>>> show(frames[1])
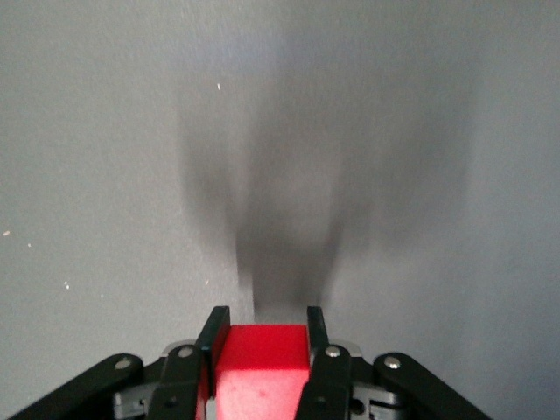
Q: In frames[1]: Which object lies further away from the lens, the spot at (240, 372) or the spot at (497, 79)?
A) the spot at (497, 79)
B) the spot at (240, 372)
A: A
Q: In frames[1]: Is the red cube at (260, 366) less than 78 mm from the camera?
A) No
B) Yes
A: A
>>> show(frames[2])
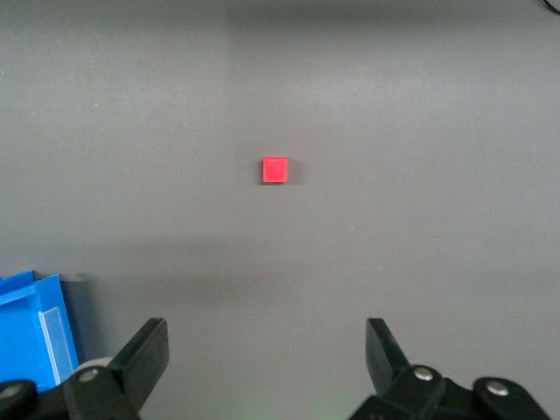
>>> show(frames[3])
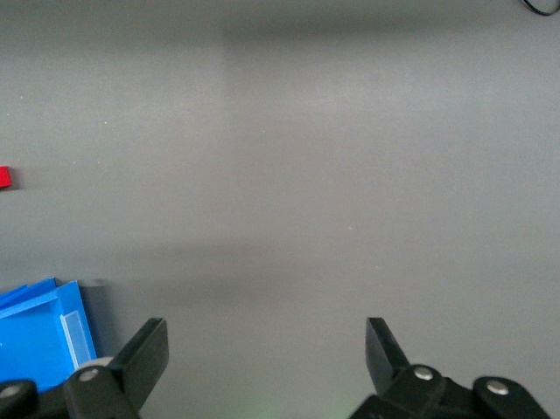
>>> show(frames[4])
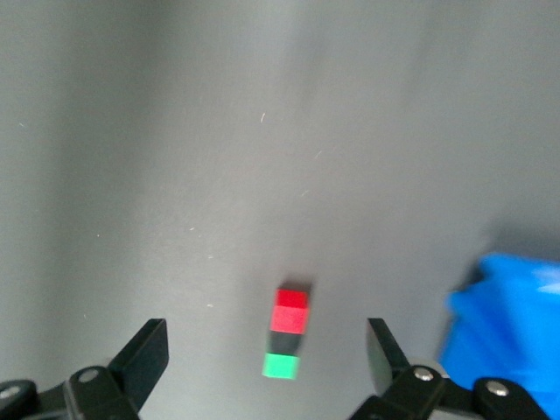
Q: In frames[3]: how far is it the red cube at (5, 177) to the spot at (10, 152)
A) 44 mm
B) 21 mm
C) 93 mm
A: A
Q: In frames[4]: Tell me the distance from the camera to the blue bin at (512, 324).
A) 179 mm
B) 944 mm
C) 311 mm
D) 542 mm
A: C
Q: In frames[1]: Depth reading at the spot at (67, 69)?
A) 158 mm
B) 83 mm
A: A
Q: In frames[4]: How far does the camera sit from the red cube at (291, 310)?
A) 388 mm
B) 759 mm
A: A
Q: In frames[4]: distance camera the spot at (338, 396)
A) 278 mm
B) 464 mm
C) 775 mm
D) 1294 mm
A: B
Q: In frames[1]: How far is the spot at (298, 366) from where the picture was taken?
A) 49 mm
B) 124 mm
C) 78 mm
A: B
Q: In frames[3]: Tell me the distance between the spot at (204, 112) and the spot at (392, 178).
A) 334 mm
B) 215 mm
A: A
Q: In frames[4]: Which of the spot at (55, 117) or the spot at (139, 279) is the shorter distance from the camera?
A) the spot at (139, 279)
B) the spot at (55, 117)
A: B
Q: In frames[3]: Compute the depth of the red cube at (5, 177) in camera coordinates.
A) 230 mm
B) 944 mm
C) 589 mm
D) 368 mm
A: C
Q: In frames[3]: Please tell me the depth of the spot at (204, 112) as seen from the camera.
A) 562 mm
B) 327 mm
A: A
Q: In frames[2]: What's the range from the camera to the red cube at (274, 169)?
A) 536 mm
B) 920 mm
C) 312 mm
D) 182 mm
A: A
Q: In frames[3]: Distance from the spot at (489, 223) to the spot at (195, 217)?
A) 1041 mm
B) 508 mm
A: B
